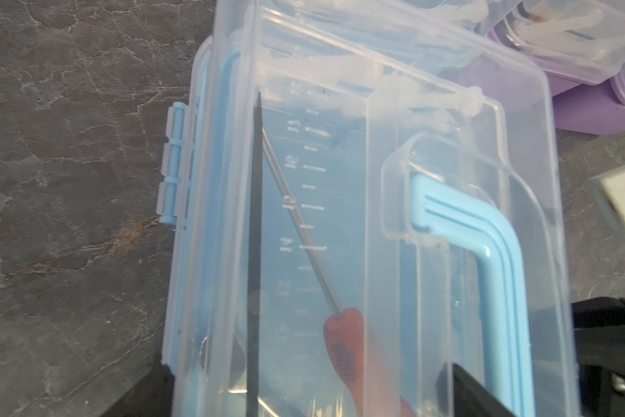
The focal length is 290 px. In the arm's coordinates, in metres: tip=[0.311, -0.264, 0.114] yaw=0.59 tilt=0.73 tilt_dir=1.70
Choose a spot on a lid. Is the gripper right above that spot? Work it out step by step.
Lid: pixel (596, 13)
Going straight down, the gripper lands at: (240, 329)
Offset right in the picture ≈ 0.215 m
Offset up in the picture ≈ 0.195 m
Picture right, in the arm's axes = (cos(yaw), sin(yaw)) = (cos(0.59), sin(0.59)) = (0.831, 0.556)
Picture up, in the arm's axes = (-sin(yaw), cos(yaw)) = (-0.556, 0.831)
Move = offset right · picture right + offset up · picture up = 0.215 · (0.831, 0.556) + 0.195 · (-0.556, 0.831) = (0.070, 0.282) m
Target = tip + move = (0.311, -0.264) + (0.070, 0.282) = (0.381, 0.018) m
Distance to move = √(0.070² + 0.282²) = 0.291 m
Lined up (within 0.02 m)? 0.291 ≥ 0.02, so no
